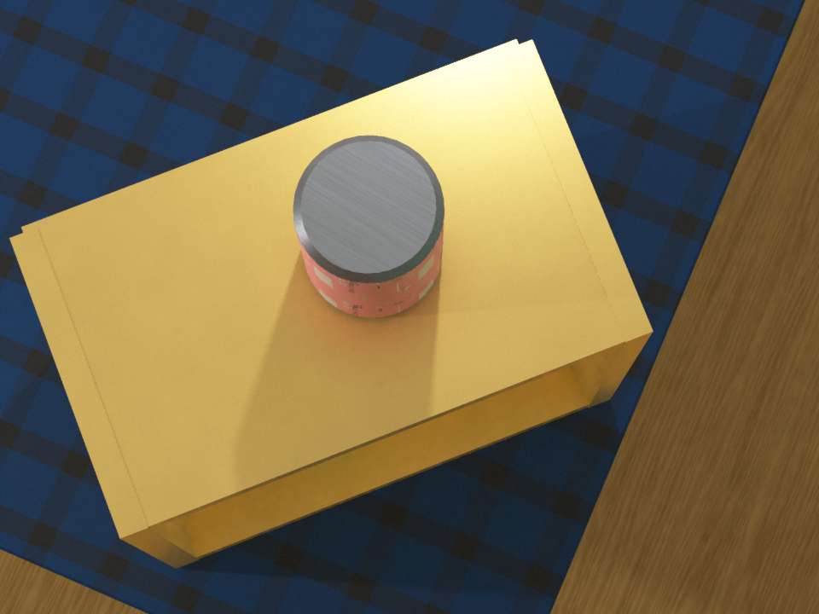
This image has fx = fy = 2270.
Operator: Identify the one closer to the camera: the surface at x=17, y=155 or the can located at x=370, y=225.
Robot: can located at x=370, y=225
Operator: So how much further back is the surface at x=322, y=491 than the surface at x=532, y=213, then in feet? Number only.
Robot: 0.8
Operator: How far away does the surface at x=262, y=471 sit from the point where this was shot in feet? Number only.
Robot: 3.9
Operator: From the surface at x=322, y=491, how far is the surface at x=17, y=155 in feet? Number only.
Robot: 1.0
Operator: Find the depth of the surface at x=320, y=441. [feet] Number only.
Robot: 3.9
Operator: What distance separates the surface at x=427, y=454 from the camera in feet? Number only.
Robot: 4.8
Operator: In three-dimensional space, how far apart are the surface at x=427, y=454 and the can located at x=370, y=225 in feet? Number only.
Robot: 1.2
